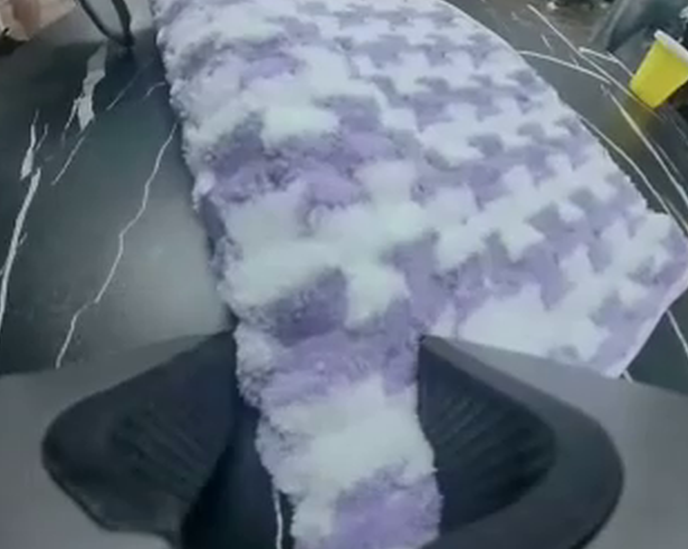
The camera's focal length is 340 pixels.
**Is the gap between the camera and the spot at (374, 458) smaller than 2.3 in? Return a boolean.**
False

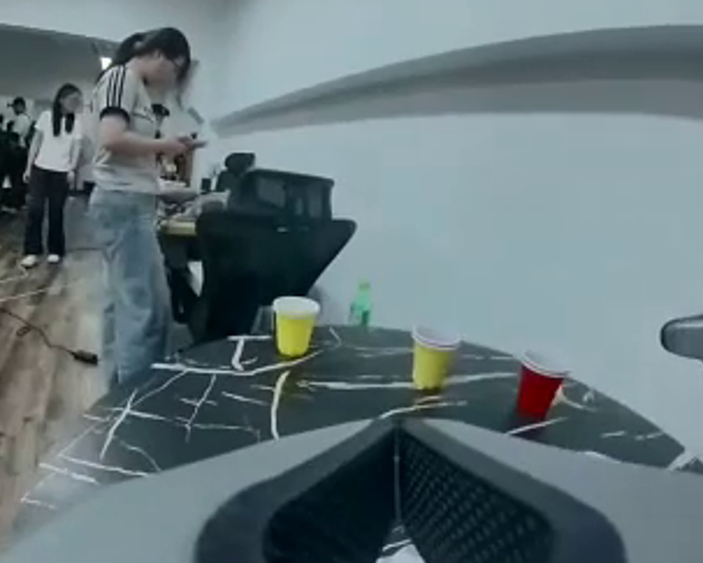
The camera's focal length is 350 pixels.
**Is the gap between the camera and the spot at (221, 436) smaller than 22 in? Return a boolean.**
True

